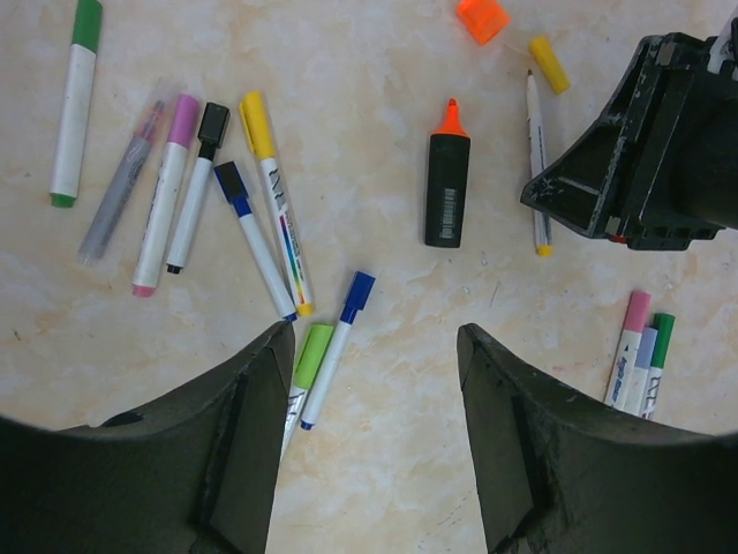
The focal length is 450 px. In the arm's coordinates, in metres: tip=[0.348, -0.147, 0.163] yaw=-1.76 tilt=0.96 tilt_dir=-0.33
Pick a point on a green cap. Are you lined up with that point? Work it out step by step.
Green cap: pixel (318, 335)
Spot straight below the gripper: (340, 326)
Gap right in the image ≈ -0.013 m
Gap up in the image ≈ -0.006 m
Image right, in the arm's axes = (cos(yaw), sin(yaw)) = (cos(-1.76), sin(-1.76)) = (-0.188, -0.982)
Image up, in the arm's axes = (-sin(yaw), cos(yaw)) = (0.982, -0.188)
Move = gap right × image right + gap up × image up = -0.013 × (-0.188, -0.982) + (-0.006) × (0.982, -0.188) = (-0.003, 0.014) m
Goal = tip + move = (0.348, -0.147) + (-0.003, 0.014) = (0.345, -0.133) m
Length of the move = √((-0.003)² + 0.014²) = 0.014 m
Lined up (within 0.02 m)? 0.014 < 0.02, so yes
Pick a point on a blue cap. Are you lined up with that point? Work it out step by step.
Blue cap: pixel (362, 283)
Spot straight below the gripper: (340, 326)
Gap right in the image ≈ 0.014 m
Gap up in the image ≈ 0.027 m
Image right, in the arm's axes = (cos(yaw), sin(yaw)) = (cos(-1.76), sin(-1.76)) = (-0.188, -0.982)
Image up, in the arm's axes = (-sin(yaw), cos(yaw)) = (0.982, -0.188)
Move = gap right × image right + gap up × image up = 0.014 × (-0.188, -0.982) + 0.027 × (0.982, -0.188) = (0.024, -0.019) m
Goal = tip + move = (0.348, -0.147) + (0.024, -0.019) = (0.372, -0.166) m
Length of the move = √(0.024² + (-0.019)²) = 0.031 m
Lined up (within 0.02 m)? 0.031 ≥ 0.02, so no
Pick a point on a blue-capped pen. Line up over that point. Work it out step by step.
Blue-capped pen: pixel (228, 178)
Spot straight below the gripper: (340, 326)
Gap right in the image ≈ -0.068 m
Gap up in the image ≈ 0.089 m
Image right, in the arm's axes = (cos(yaw), sin(yaw)) = (cos(-1.76), sin(-1.76)) = (-0.188, -0.982)
Image up, in the arm's axes = (-sin(yaw), cos(yaw)) = (0.982, -0.188)
Move = gap right × image right + gap up × image up = -0.068 × (-0.188, -0.982) + 0.089 × (0.982, -0.188) = (0.100, 0.050) m
Goal = tip + move = (0.348, -0.147) + (0.100, 0.050) = (0.448, -0.097) m
Length of the move = √(0.100² + 0.050²) = 0.112 m
Lined up before moving (within 0.02 m)? 0.112 ≥ 0.02, so no
